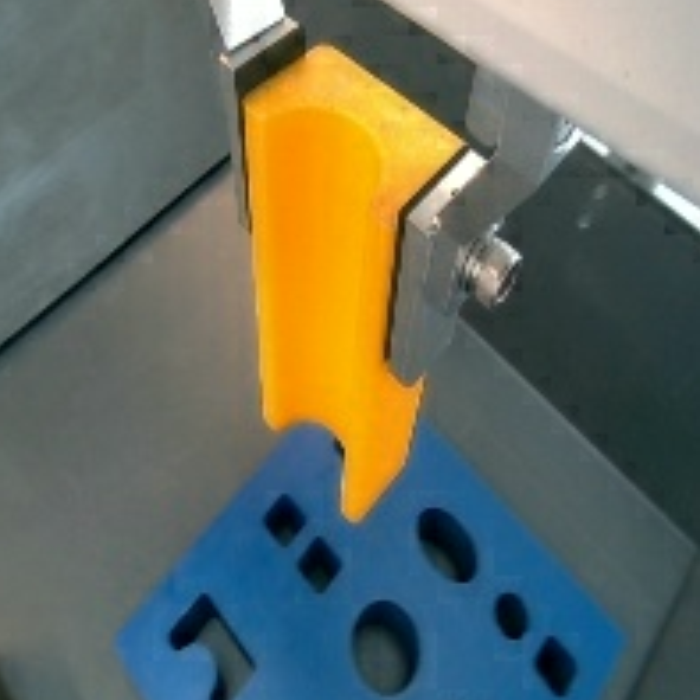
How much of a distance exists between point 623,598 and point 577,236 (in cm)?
20.3

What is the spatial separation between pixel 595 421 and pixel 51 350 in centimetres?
45.9

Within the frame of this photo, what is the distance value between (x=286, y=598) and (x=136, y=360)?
0.22 meters

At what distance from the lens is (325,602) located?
34.8cm

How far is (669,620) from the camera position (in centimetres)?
40.7

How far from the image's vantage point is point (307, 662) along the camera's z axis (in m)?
0.33

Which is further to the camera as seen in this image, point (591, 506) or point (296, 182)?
point (591, 506)

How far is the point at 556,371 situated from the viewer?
1.535 feet

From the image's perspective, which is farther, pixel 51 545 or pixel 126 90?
pixel 126 90

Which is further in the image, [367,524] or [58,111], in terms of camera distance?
[58,111]

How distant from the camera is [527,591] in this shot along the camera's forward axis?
361 millimetres

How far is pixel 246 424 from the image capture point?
450 millimetres

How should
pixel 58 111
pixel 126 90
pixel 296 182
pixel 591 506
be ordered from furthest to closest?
1. pixel 126 90
2. pixel 58 111
3. pixel 591 506
4. pixel 296 182

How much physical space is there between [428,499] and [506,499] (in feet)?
0.30

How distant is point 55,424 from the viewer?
0.44 m

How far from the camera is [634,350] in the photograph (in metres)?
0.42

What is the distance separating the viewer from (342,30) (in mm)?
497

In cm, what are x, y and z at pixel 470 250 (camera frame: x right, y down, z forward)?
(2.3, -1.4, 11.0)

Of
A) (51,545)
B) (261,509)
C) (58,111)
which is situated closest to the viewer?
(261,509)

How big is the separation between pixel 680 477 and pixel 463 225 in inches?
15.70

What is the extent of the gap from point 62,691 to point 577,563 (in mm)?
376

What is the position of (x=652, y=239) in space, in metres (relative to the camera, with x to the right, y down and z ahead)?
(0.203, -0.055, 0.387)

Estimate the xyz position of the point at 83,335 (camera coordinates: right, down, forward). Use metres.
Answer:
(-0.235, -0.010, 0.473)
